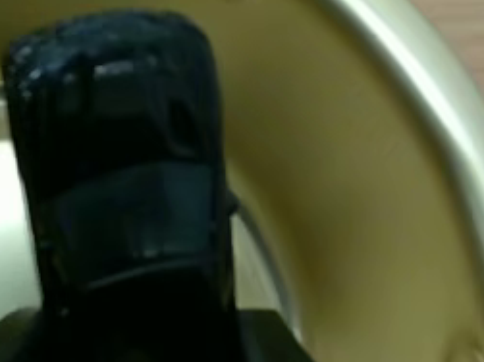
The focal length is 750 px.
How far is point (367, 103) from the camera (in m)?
0.132
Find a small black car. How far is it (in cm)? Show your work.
Location: (124, 206)
Opposite edges: (34, 251), (230, 218)
Size in the image = √((230 - 34)² + (251 - 218)²) = 199 px
Actual size ≈ 2.6 cm
Distance = focal length · actual size / size in the image = 750 · 2.6 / 199 = 9.8 cm
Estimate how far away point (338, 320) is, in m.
0.156
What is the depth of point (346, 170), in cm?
14.4
